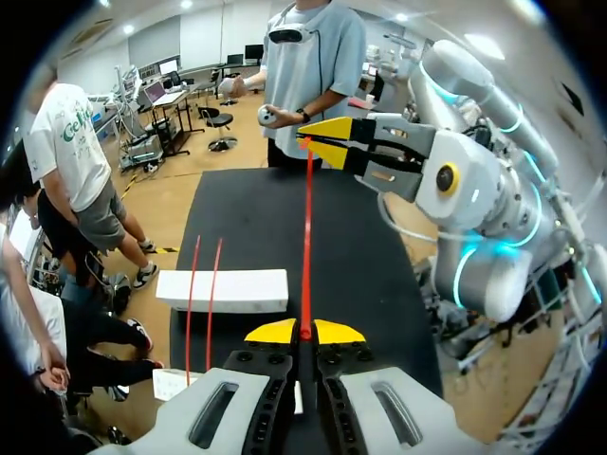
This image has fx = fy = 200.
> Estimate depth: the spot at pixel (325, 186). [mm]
714 mm
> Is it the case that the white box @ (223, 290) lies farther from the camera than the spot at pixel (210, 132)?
no
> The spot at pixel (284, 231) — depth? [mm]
576 mm
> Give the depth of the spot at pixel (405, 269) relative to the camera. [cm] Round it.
56 cm
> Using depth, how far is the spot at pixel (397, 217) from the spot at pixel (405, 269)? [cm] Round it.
142 cm
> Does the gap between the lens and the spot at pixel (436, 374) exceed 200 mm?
yes
